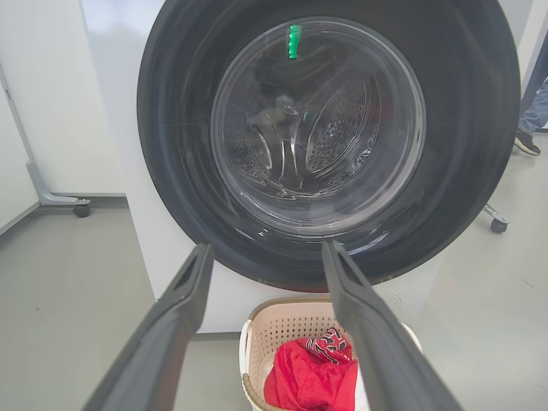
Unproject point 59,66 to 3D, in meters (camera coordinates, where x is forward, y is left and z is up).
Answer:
(0.921, 0.733, 0.477)

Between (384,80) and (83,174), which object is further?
(83,174)

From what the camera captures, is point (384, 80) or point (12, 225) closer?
point (384, 80)

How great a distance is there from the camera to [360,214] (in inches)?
19.68

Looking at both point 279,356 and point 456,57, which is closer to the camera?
point 456,57

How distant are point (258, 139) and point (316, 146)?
0.327 feet

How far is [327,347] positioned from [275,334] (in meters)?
0.116

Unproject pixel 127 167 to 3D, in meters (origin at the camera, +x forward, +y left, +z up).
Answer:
(0.446, 0.238, 0.061)

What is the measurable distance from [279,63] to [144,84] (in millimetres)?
189

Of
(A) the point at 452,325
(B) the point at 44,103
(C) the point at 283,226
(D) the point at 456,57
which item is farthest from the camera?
(B) the point at 44,103

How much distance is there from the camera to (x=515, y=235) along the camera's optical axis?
110.9 cm

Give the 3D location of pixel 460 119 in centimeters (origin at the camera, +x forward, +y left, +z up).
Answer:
(39.3, -25.9, 11.9)

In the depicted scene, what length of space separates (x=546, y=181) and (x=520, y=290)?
52.88 inches

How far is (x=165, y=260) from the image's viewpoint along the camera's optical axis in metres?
0.525

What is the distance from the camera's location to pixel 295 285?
48.0 cm

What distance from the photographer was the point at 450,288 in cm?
82.0

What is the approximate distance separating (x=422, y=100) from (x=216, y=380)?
61.6 centimetres

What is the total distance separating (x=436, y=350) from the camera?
625 mm

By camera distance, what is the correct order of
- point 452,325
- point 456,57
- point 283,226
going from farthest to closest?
1. point 452,325
2. point 283,226
3. point 456,57

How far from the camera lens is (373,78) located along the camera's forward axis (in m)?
0.423

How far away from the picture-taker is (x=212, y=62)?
0.386 meters

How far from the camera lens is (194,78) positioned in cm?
38.7

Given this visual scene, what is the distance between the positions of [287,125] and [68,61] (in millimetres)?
921
